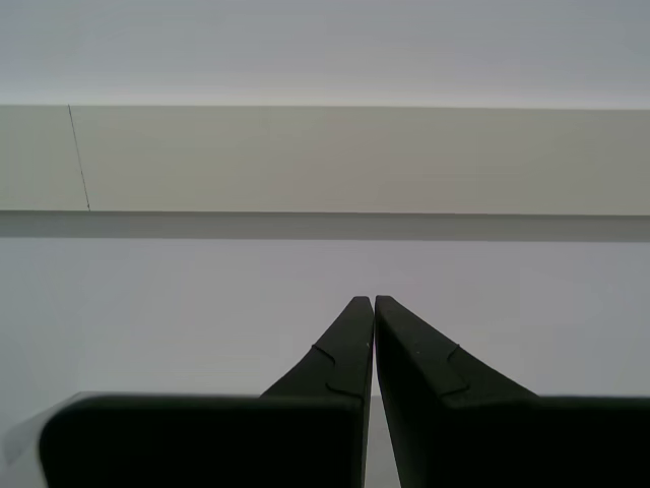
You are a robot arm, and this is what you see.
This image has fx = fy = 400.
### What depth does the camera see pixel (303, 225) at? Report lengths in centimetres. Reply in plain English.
From the lens, pixel (303, 225) is about 50.2 cm away.

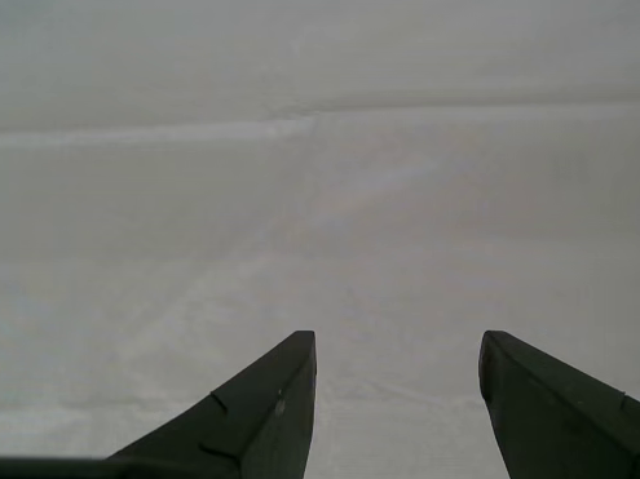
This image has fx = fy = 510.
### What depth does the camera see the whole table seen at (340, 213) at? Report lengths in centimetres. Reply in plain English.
From the lens, the whole table seen at (340, 213) is about 30.3 cm away.

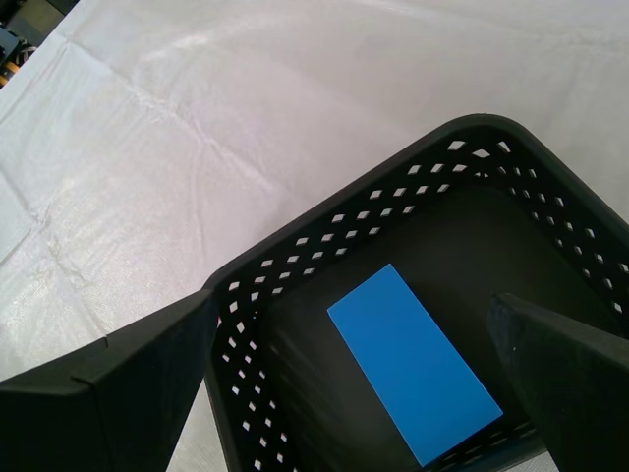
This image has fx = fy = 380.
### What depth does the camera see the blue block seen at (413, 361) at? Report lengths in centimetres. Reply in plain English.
From the lens, the blue block seen at (413, 361) is about 17.8 cm away.

